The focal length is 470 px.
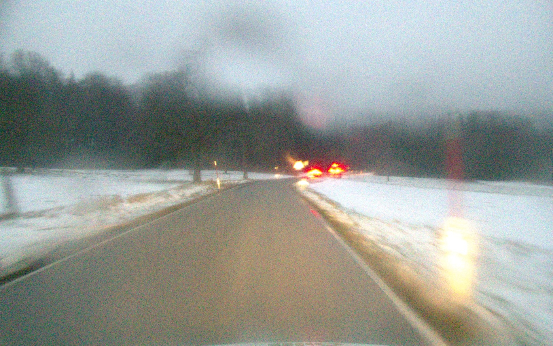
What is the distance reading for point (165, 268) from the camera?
23.7 ft

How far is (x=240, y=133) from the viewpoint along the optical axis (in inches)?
2996

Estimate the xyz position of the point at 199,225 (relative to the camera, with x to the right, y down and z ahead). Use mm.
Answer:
(-2258, 1444, 12855)

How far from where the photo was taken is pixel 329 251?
8.91m

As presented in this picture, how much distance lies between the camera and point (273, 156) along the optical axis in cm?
5684

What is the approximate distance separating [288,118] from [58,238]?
47.2m

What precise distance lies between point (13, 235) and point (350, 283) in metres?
8.12

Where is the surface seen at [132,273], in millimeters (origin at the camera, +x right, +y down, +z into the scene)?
(-2207, 1462, 6889)

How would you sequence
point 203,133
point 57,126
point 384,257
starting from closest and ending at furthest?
point 384,257 < point 203,133 < point 57,126

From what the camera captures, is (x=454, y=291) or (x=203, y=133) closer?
(x=454, y=291)

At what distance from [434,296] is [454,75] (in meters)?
2.76

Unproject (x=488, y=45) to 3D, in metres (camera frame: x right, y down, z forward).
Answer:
(2.66, -1.51, 5.94)

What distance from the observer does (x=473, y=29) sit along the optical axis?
5926 millimetres

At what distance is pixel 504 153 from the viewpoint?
600 cm

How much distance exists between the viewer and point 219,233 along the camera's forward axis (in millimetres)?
10809

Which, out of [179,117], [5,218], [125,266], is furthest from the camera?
[179,117]

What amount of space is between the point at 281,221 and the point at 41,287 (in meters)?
8.08

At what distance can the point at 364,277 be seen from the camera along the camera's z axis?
6877 mm

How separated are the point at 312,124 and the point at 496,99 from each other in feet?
166

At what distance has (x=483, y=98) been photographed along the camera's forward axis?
606 cm

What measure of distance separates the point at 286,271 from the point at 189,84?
3846 cm

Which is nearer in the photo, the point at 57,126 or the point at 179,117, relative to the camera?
the point at 179,117

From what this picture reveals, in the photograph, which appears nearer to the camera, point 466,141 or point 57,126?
point 466,141
